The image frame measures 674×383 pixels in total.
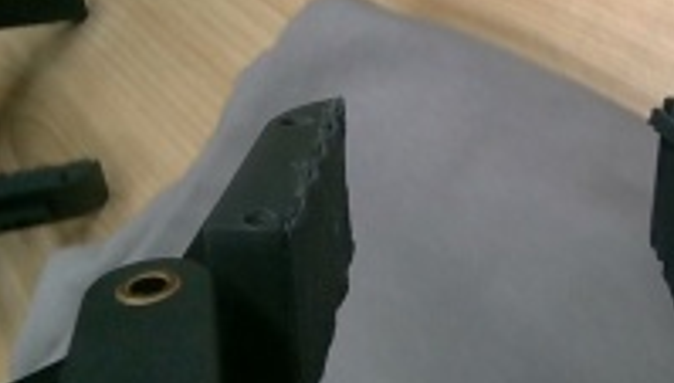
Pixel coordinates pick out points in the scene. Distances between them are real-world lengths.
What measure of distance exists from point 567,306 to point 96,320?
9.9 cm

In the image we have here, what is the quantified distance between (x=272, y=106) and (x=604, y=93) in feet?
0.285

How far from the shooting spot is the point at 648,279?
0.133 metres

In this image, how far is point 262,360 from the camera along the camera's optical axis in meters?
0.079

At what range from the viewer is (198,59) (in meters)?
0.277

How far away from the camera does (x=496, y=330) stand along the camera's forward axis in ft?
0.500

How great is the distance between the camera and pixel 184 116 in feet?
0.895

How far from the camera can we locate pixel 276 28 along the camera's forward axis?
253 mm

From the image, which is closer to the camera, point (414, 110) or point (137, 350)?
point (137, 350)

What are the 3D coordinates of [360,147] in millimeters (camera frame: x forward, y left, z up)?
(185, -6, 11)

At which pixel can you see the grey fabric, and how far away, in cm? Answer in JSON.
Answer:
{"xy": [489, 266], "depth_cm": 15.6}

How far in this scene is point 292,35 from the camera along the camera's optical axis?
0.649ft

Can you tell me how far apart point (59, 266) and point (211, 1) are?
4.19 inches

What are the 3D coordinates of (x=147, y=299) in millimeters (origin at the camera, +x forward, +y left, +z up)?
(71, 17, -10)

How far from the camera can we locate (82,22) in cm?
33.7

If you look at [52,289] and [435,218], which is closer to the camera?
[435,218]

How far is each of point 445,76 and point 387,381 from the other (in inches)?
2.80
